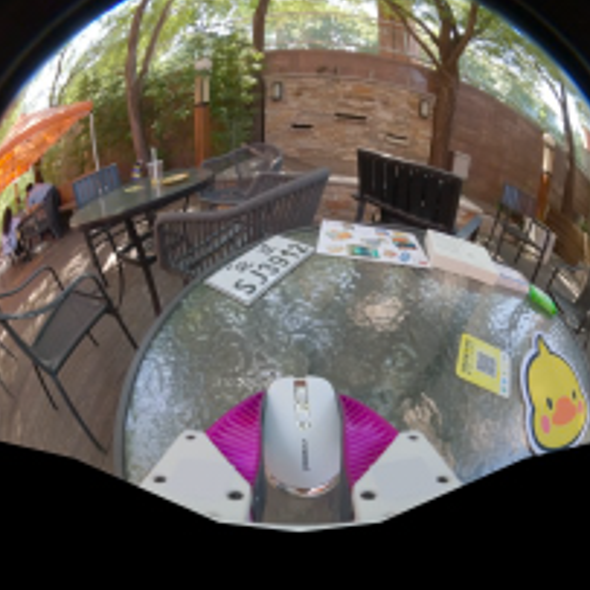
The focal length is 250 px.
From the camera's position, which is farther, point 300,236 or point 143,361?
point 300,236

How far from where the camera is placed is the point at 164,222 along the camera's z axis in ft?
2.218

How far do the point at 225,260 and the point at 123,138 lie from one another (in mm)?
4775

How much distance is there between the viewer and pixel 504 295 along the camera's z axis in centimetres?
35.6

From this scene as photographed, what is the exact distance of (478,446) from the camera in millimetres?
162

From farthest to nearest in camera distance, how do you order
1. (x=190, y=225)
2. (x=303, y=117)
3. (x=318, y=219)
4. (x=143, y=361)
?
(x=303, y=117) > (x=318, y=219) > (x=190, y=225) > (x=143, y=361)

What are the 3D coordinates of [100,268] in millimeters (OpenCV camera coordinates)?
(-1492, -211, 1506)

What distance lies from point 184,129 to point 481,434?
14.021 feet

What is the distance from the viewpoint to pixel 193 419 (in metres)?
0.196

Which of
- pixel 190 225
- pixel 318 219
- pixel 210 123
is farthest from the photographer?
pixel 210 123

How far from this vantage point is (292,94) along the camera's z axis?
2944 mm

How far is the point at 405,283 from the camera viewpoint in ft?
1.210

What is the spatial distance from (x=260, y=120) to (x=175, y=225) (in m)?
3.502

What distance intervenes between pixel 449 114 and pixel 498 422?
167.79 inches

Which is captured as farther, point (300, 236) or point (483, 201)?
point (483, 201)

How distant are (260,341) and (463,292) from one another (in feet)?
1.102

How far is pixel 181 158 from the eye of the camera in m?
3.502

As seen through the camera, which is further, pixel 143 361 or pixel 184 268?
pixel 184 268

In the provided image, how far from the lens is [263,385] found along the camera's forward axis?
232mm

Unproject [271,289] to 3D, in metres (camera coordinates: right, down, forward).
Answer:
(-0.032, -0.008, 0.349)

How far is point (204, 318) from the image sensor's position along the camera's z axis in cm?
30.0

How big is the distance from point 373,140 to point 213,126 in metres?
2.359

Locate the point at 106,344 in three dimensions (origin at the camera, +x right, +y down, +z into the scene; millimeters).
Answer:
(-1116, 281, 1163)
